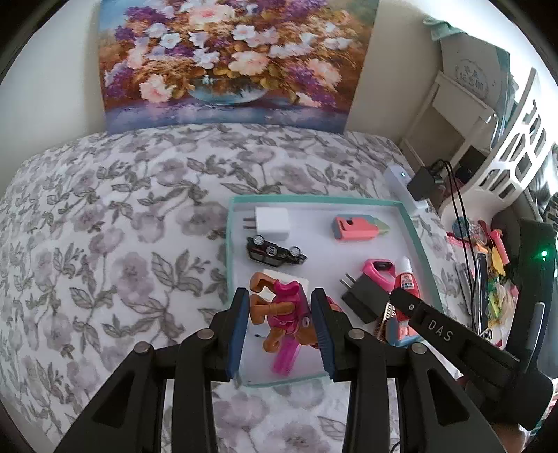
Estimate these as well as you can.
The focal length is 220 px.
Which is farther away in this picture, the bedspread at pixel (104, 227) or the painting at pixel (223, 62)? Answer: the painting
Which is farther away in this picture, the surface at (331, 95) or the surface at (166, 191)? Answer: the surface at (331, 95)
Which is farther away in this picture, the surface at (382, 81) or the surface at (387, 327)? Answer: the surface at (382, 81)
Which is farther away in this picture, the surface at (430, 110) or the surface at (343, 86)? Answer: the surface at (430, 110)
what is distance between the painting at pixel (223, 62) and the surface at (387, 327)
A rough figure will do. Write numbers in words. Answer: fifty-two centimetres
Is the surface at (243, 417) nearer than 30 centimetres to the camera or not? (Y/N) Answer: Y
